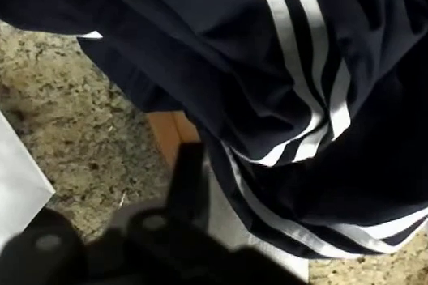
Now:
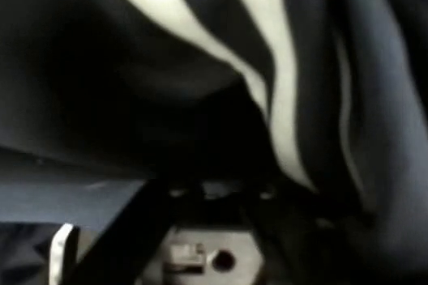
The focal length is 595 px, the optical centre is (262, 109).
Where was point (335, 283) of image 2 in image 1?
on the gripper
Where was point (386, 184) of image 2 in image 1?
moved
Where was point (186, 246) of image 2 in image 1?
moved
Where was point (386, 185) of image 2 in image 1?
moved
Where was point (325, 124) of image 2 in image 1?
moved
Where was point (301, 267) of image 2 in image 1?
on the gripper
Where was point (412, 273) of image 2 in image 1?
on the gripper
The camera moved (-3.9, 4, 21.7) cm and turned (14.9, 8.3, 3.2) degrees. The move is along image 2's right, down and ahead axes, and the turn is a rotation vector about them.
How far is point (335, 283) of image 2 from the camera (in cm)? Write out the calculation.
Match in image 1: it moves with the camera, so can't triangulate
Depth by eye ≈ 9.1 cm
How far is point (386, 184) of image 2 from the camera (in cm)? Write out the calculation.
Match in image 1: it moved, so can't triangulate
Depth by eye ≈ 8.8 cm
